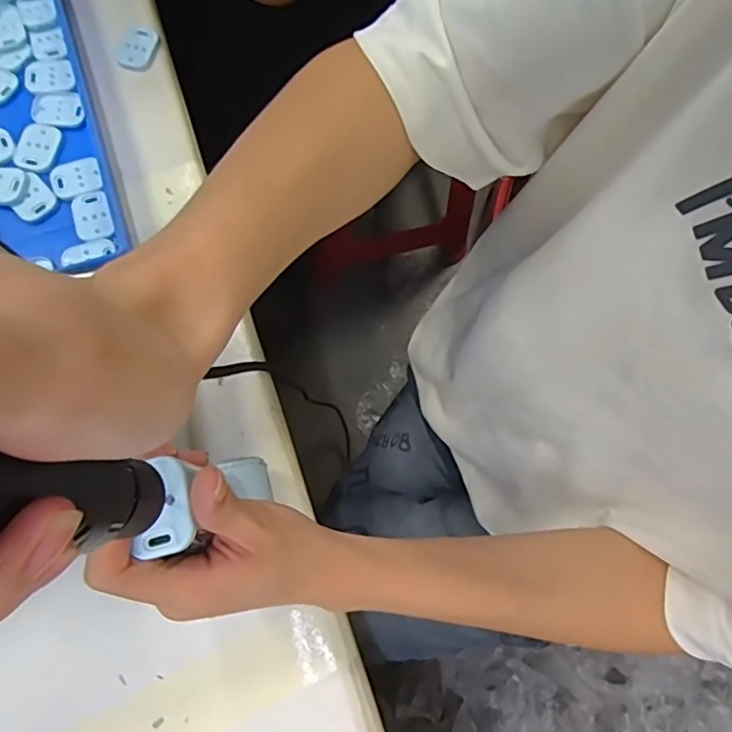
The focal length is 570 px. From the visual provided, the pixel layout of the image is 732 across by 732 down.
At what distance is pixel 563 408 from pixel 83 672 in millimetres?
350

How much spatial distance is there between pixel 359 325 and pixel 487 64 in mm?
915

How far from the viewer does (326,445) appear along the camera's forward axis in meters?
1.110

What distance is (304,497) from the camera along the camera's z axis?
392 mm

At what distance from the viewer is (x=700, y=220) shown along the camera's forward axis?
0.243 meters

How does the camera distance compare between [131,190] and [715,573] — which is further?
[131,190]

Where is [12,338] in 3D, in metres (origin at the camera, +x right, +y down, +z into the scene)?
(-0.049, -0.004, 0.078)

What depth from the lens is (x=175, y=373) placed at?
0.123 m

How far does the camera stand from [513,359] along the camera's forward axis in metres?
0.393

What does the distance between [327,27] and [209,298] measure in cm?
59.3

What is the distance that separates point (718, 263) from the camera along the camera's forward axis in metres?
0.241

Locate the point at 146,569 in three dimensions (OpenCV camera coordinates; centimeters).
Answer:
(-8.8, 8.2, 22.8)

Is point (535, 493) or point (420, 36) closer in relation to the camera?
point (420, 36)

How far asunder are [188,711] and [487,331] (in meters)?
0.308

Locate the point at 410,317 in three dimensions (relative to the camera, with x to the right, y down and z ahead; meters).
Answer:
(0.094, -0.102, 1.203)

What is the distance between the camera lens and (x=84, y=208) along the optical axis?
41.6cm

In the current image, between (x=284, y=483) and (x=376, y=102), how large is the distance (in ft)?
0.804

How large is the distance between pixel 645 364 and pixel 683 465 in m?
0.062

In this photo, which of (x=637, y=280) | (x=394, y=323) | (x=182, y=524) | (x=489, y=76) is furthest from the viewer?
(x=394, y=323)

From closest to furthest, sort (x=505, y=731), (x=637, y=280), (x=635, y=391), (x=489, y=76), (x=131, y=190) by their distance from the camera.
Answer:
1. (x=489, y=76)
2. (x=637, y=280)
3. (x=635, y=391)
4. (x=131, y=190)
5. (x=505, y=731)

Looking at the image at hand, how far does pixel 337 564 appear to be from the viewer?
0.945 ft

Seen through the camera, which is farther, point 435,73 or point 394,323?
point 394,323

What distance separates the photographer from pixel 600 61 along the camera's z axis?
237mm
